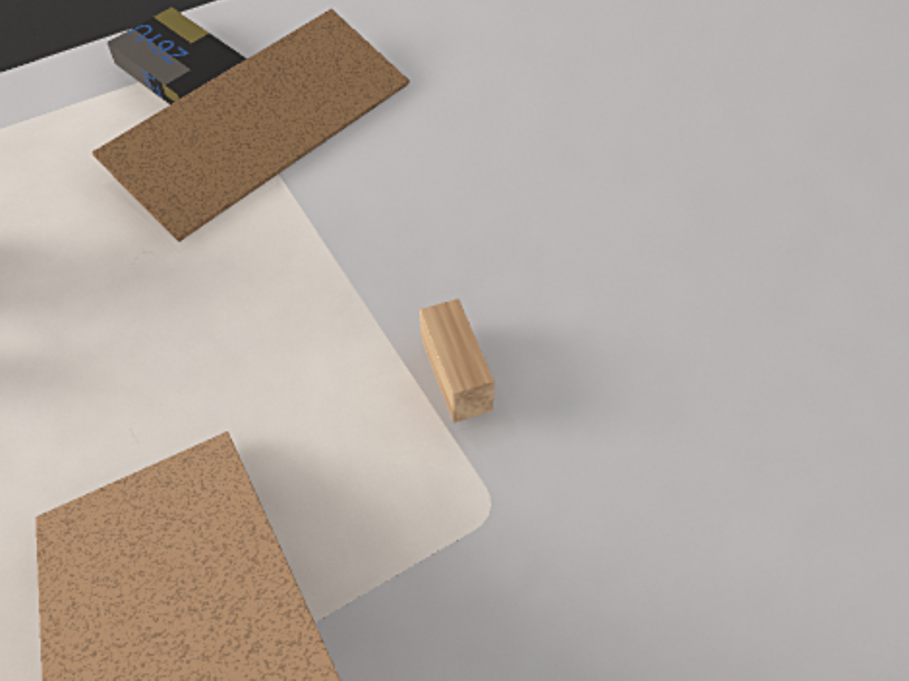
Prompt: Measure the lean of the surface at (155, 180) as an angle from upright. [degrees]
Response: 74

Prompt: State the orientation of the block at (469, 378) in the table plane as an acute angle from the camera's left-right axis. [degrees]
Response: 71

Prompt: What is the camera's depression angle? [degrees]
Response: 56

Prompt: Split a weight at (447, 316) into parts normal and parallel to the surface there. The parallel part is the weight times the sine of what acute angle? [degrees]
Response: 0

